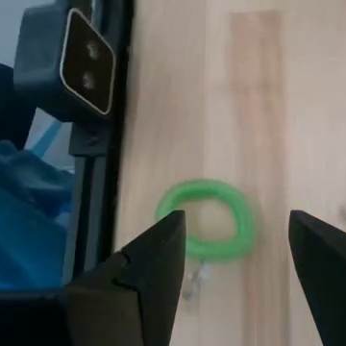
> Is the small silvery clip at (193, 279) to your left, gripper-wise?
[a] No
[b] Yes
b
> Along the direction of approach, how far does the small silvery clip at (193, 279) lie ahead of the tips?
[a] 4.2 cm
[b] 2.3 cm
a
